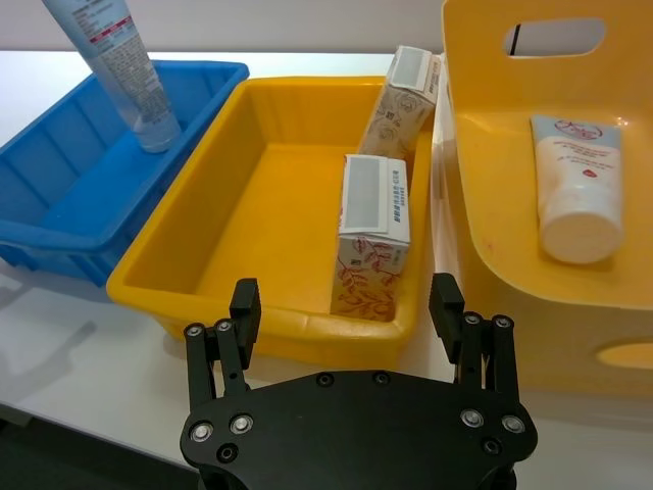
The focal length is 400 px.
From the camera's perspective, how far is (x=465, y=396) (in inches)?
4.44

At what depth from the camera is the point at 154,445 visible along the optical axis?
0.783ft

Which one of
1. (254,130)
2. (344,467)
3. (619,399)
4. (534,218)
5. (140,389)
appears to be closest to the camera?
(344,467)

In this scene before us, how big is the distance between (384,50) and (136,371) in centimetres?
43.7

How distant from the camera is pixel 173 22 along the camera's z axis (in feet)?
1.751

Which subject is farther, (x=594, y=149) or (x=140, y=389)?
(x=594, y=149)

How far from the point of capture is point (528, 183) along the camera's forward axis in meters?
0.323

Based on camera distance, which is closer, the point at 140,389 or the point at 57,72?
the point at 140,389

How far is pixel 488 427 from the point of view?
0.105 m

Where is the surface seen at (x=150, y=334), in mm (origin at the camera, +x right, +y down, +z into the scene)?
(-126, 65, 284)

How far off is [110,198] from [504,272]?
350mm

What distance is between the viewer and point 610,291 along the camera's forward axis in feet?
0.841

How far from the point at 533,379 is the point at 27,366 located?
1.083 ft

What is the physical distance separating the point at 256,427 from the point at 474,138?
33.0cm

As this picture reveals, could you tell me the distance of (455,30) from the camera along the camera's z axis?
1.012 ft

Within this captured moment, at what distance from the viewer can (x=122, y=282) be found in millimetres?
228

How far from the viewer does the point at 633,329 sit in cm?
14.3

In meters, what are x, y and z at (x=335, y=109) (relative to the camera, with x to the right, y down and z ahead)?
(0.006, -0.117, 0.350)

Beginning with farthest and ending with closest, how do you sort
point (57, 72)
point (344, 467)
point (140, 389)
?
point (57, 72), point (140, 389), point (344, 467)

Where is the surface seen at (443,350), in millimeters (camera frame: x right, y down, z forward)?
(72, 67, 249)

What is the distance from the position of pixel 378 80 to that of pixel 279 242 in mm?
156

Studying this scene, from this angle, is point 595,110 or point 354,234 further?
point 595,110

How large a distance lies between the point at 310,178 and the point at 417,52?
133mm
